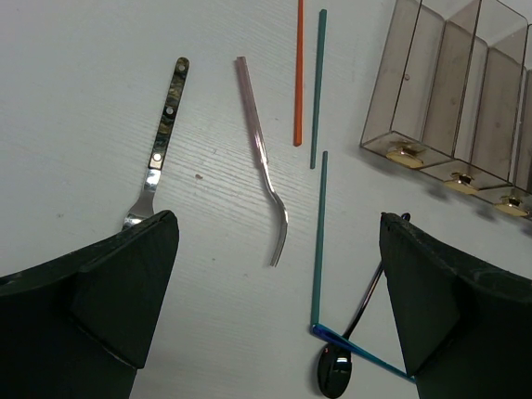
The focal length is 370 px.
Input: In the left-right direction, how far is the black spoon from the fingers, in inches?
Output: right by 1.9 inches
Input: can u tell if the orange-red chopstick at <298, 124> is left or right of gripper
Output: right
Input: If the end effector travels 10 inches straight along where it's pointed, does it stop short of the green chopstick at <322, 13>?
Output: yes
Input: The orange-red chopstick at <298, 124>: still ahead of the fingertips after they advance 14 inches in the direction they face?
Output: no
Input: Estimate how far the green chopstick at <322, 13> sits to the left or right of the gripper tips. Report lengths in inches.
Output: right by 1.6 inches
